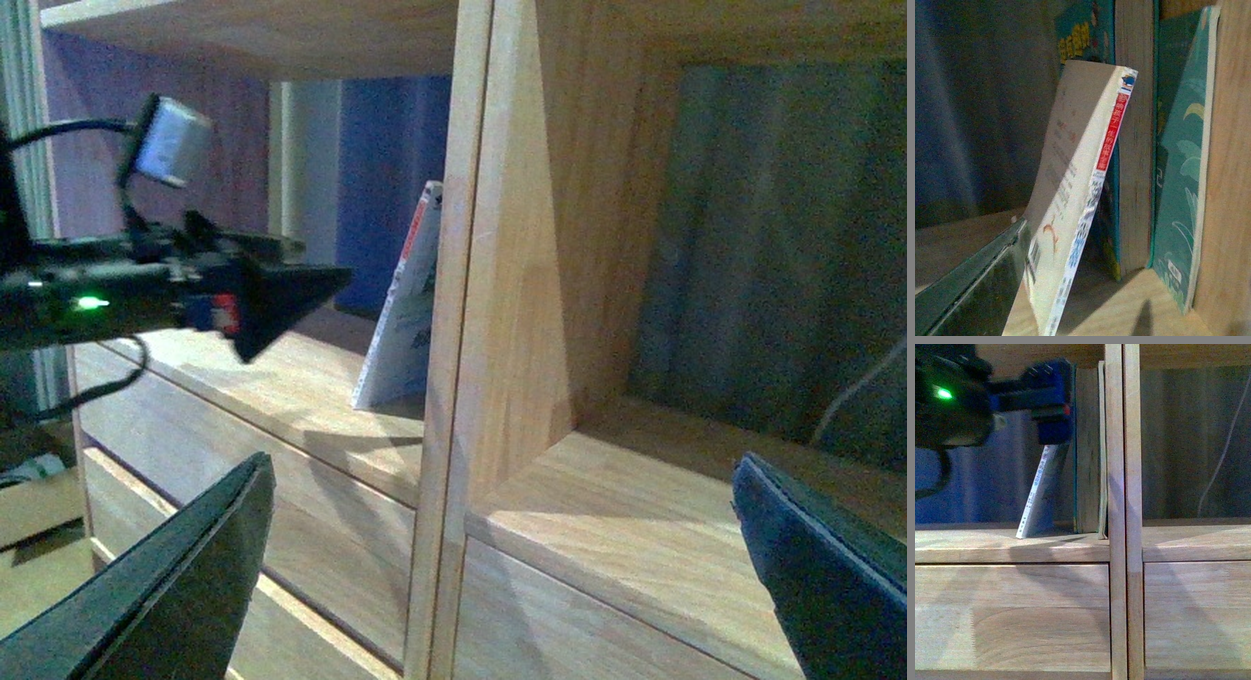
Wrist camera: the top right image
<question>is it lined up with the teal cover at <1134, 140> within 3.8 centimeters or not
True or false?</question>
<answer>true</answer>
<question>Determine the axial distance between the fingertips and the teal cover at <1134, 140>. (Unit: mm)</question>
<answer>125 millimeters</answer>
